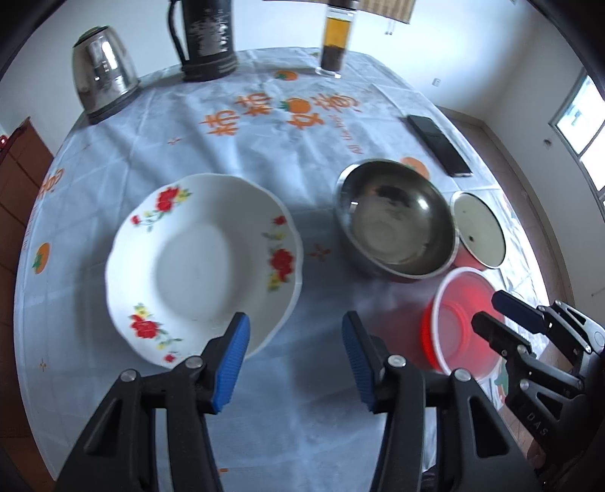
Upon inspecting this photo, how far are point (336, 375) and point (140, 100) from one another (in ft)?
2.09

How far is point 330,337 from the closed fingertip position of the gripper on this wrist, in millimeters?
86

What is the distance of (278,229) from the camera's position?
0.19 m

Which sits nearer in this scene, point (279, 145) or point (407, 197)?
point (407, 197)

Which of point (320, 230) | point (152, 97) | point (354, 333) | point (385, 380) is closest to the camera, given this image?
point (385, 380)

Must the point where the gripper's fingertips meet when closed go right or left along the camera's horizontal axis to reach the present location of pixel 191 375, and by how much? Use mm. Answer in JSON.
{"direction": "left", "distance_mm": 36}

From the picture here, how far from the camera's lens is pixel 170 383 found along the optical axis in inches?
2.40

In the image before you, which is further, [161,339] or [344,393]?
[344,393]

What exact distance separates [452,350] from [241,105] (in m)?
0.47

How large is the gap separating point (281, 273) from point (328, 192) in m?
0.13

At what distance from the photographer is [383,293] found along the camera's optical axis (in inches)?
8.73

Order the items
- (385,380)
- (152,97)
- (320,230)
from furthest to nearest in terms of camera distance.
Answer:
(152,97) > (320,230) > (385,380)

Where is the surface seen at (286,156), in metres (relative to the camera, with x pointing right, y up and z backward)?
(-0.012, 0.134, -0.282)

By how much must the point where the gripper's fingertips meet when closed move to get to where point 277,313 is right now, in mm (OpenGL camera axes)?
(-13, -5, -35)

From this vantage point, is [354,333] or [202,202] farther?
[202,202]

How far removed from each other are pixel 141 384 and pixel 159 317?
126 millimetres

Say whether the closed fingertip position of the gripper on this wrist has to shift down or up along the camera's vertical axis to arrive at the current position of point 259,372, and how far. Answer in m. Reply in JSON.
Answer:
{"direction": "down", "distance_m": 0.065}

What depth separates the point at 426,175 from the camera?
300mm

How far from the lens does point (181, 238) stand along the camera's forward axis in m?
0.21

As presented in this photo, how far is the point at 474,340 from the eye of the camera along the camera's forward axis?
19.7cm

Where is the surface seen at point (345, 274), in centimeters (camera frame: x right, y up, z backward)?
(5.0, -1.6, -22.6)

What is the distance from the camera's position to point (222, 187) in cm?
20.9

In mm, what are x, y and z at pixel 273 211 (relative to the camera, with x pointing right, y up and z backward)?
(-20, 41, -199)

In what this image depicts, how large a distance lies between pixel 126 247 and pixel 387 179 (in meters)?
0.27

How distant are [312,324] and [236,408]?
105mm

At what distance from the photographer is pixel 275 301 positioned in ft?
0.57

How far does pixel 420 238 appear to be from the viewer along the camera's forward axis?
212 mm
